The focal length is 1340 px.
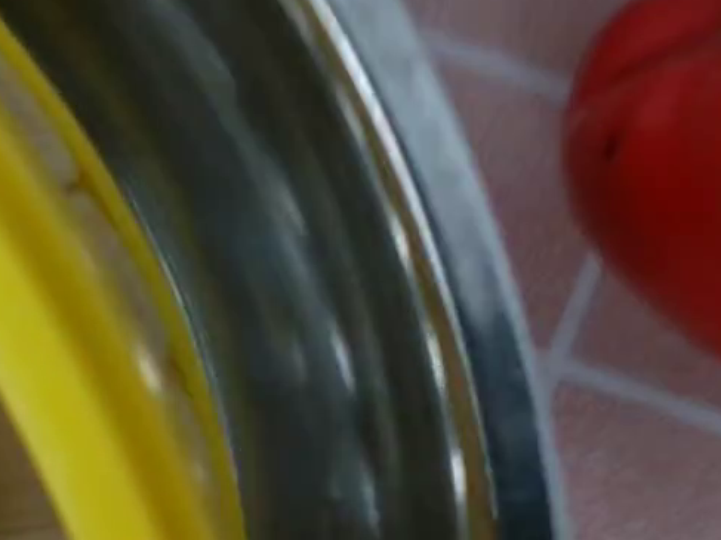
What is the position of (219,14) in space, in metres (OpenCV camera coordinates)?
(-0.015, -0.026, 0.141)

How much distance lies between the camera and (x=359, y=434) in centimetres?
14.2

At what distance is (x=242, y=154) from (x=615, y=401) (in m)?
0.090

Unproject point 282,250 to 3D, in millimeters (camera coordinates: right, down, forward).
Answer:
(-8, -2, 143)

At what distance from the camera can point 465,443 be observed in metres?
0.133

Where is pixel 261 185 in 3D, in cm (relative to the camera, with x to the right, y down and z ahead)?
(-1.0, -0.9, 14.3)

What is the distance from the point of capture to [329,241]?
140 millimetres

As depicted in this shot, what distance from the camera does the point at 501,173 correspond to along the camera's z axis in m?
0.213

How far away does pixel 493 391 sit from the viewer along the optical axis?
131mm

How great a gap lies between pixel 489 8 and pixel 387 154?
0.091 metres

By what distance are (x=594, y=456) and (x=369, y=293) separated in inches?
3.27

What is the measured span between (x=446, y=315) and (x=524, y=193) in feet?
0.276

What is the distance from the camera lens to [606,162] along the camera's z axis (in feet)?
0.636

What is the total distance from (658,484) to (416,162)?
97 millimetres

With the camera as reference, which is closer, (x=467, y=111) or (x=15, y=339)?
(x=15, y=339)

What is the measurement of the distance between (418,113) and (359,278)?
0.058 ft

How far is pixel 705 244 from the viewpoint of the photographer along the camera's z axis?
0.179 metres

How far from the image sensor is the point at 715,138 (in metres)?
0.172

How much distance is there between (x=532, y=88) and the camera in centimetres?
21.6
